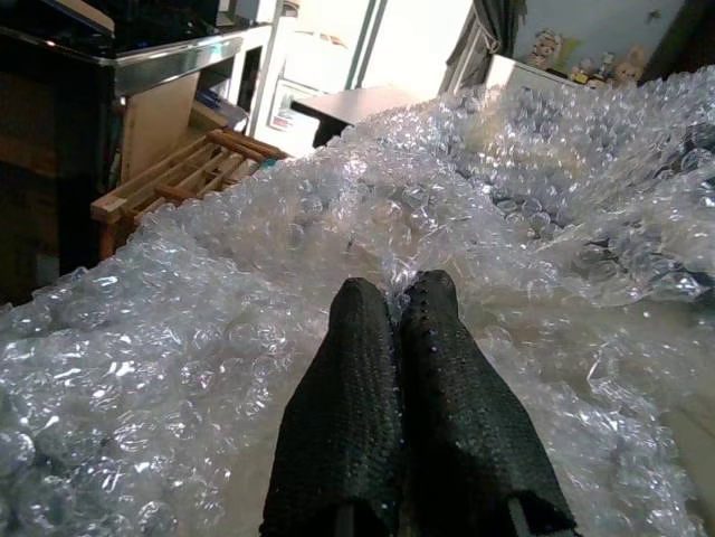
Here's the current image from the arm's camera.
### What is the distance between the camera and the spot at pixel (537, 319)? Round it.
11 centimeters

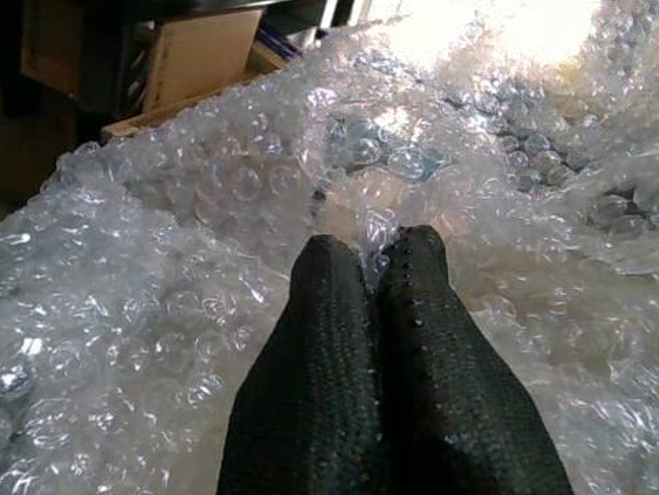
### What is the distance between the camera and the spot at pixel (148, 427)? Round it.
11 centimeters

